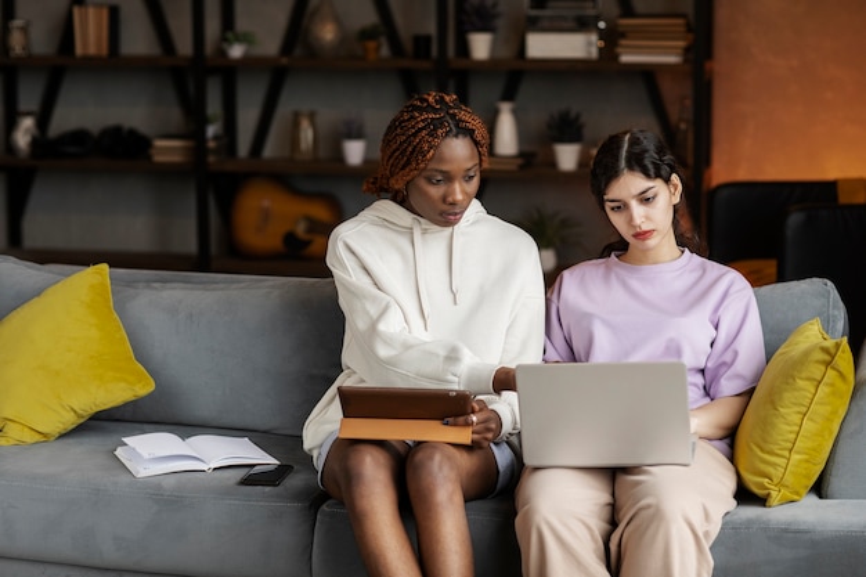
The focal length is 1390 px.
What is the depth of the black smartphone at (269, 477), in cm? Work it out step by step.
Edge pixels: (239, 483), (293, 467)
Actual size across the line of sight ≈ 11.7 cm
Size in the image = √((293 - 239)² + (483 - 467)²) = 56 px
Depth = focal length × actual size / size in the image = 1390 × 11.7 / 56 = 290.4 cm
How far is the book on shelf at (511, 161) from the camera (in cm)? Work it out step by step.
Edge pixels: (488, 164), (536, 159)
Actual size across the line of sight ≈ 20.2 cm
Size in the image = √((536 - 488)² + (164 - 159)²) = 48 px
Depth = focal length × actual size / size in the image = 1390 × 20.2 / 48 = 585.0 cm
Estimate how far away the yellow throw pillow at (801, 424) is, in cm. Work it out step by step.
Edge pixels: (844, 336), (767, 506)
Actual size across the line of sight ≈ 34.7 cm
Size in the image = √((844 - 767)² + (506 - 336)²) = 187 px
Depth = focal length × actual size / size in the image = 1390 × 34.7 / 187 = 257.9 cm
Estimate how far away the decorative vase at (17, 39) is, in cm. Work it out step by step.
Edge pixels: (17, 18), (18, 56)
Actual size across the line of sight ≈ 17.0 cm
Size in the image = √((18 - 17)² + (56 - 18)²) = 38 px
Depth = focal length × actual size / size in the image = 1390 × 17.0 / 38 = 621.8 cm
